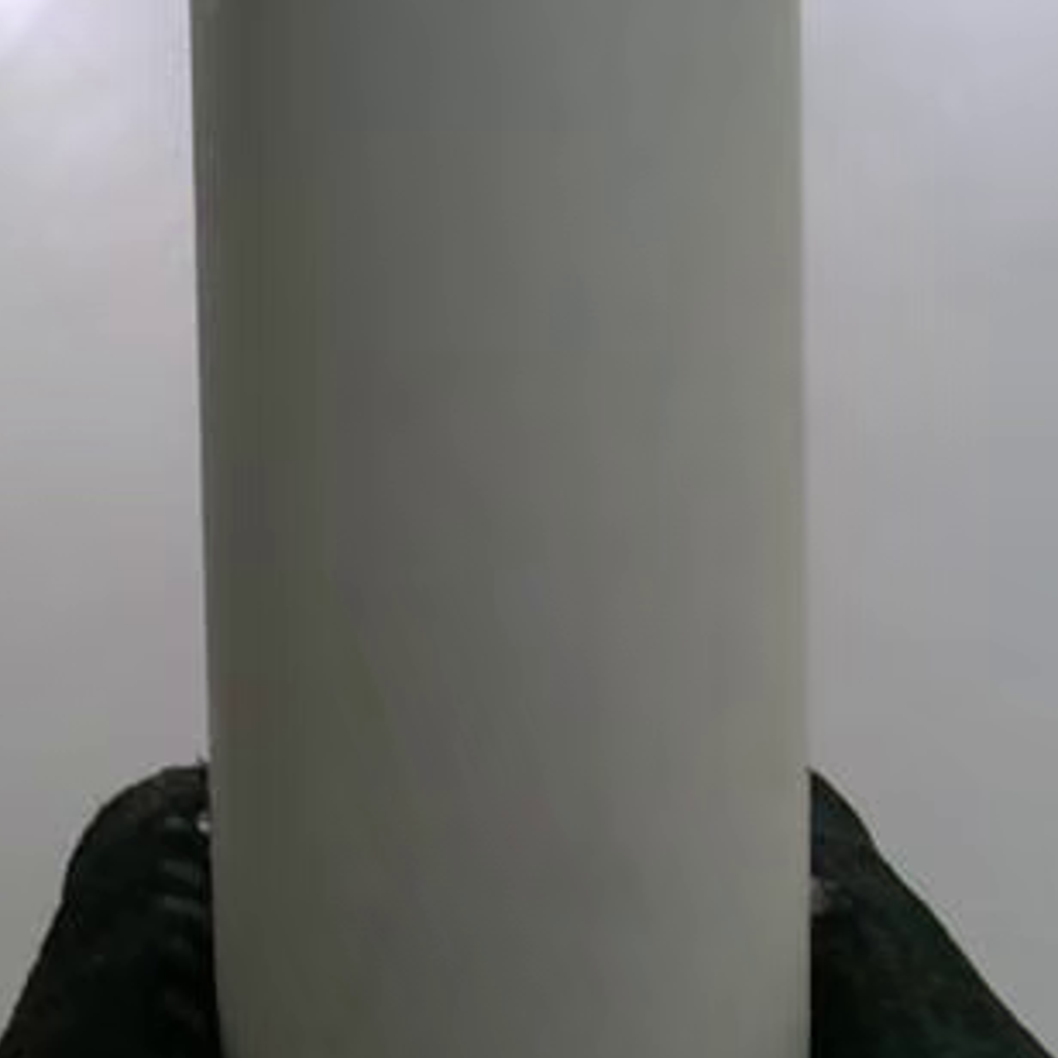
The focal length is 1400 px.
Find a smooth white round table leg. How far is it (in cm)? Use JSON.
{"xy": [503, 599], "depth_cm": 5.6}
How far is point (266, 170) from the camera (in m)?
0.059
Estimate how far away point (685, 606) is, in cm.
5.8
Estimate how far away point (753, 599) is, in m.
0.060
